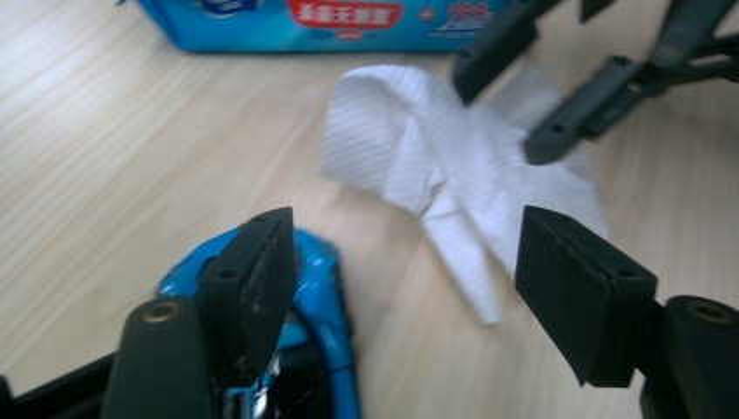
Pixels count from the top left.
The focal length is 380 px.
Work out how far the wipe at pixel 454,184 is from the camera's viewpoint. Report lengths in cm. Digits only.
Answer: 16.7
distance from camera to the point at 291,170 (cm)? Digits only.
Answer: 18.6
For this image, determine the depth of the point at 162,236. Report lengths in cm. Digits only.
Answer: 16.6
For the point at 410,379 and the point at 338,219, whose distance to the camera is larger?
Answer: point at 338,219
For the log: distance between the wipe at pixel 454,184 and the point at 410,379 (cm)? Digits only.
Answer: 8.3
